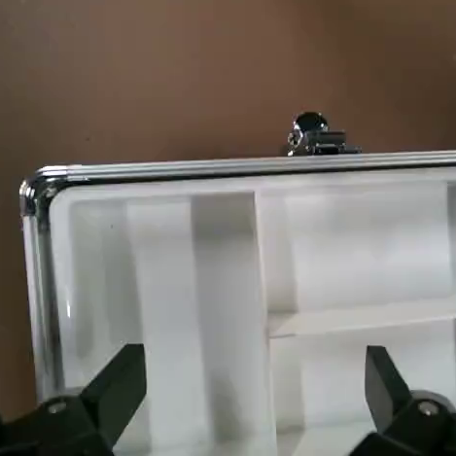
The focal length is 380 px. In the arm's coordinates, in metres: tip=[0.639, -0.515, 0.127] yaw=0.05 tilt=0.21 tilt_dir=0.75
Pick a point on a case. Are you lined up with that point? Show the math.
Case: at (255, 273)
Spot straight below the gripper: (250, 323)
Gap right in the image ≈ 0.002 m
Gap up in the image ≈ 0.027 m
Image right, in the arm's axes = (cos(yaw), sin(yaw)) = (cos(0.05), sin(0.05)) = (0.999, 0.050)
Image up, in the arm's axes = (-sin(yaw), cos(yaw)) = (-0.050, 0.999)
Move = gap right · image right + gap up · image up = 0.002 · (0.999, 0.050) + 0.027 · (-0.050, 0.999) = (0.001, 0.027) m
New position = tip + move = (0.639, -0.515) + (0.001, 0.027) = (0.640, -0.488) m
Distance to move = √(0.001² + 0.027²) = 0.027 m
Lined up (within 0.02 m)? 0.027 ≥ 0.02, so no
